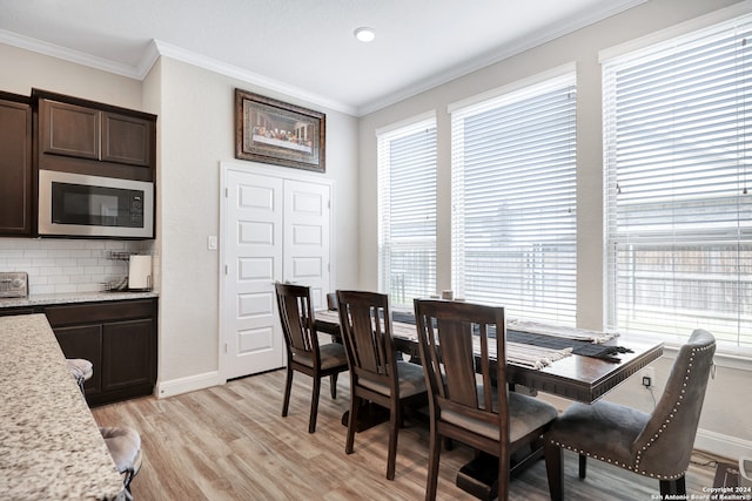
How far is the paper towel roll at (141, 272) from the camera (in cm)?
342.0
